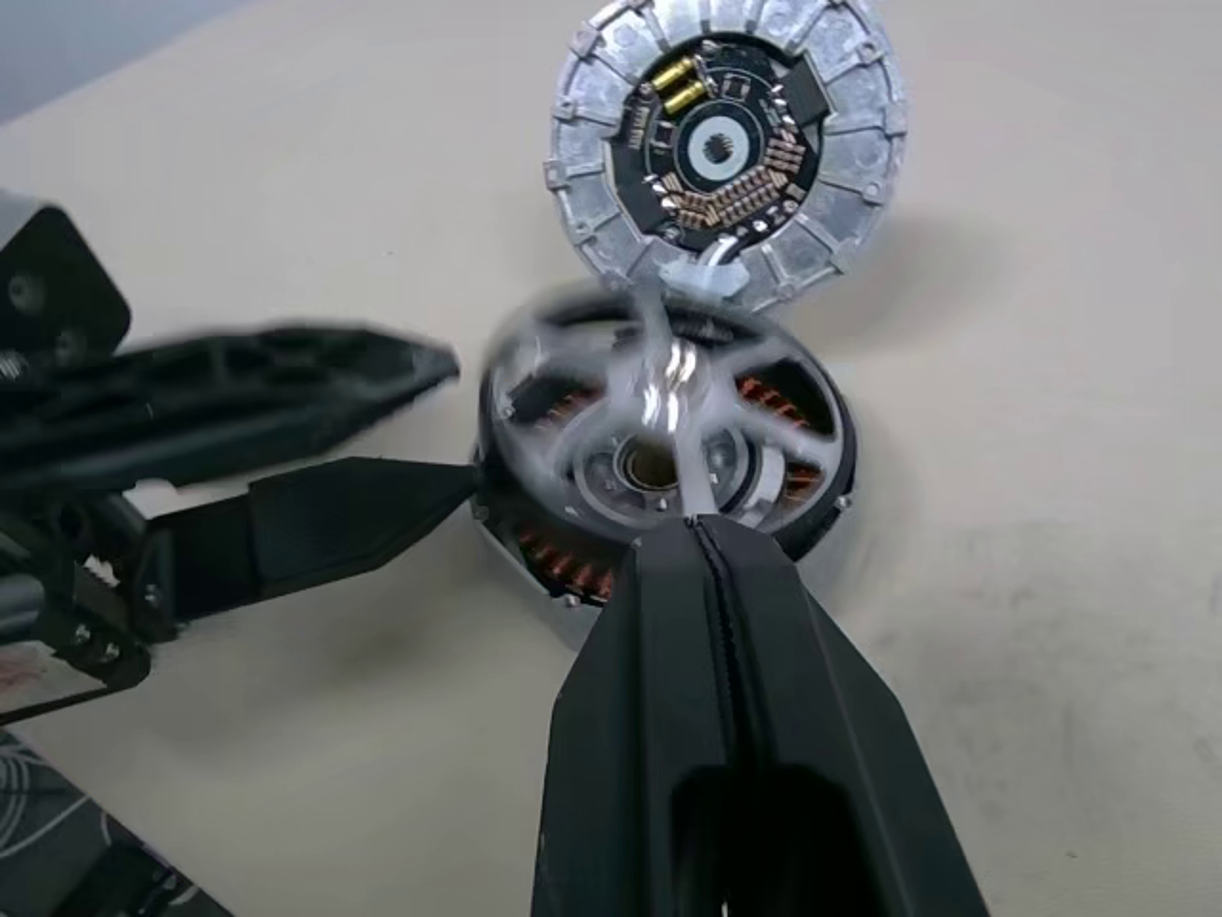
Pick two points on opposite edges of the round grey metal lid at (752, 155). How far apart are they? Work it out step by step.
Real span ≈ 8.9 cm
Edge pixels: (550, 155), (902, 155)
Span in the image = 902 − 550 = 352 px
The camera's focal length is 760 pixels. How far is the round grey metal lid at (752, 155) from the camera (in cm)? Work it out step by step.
Depth = focal length × real span / span in the image = 760 × 8.9 / 352 = 19.2 cm
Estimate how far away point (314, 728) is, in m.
0.175
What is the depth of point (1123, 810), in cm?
13.8
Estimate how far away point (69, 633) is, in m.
0.121
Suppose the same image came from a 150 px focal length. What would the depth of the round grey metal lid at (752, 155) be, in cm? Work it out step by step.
Depth = focal length × real span / span in the image = 150 × 8.9 / 352 = 3.8 cm
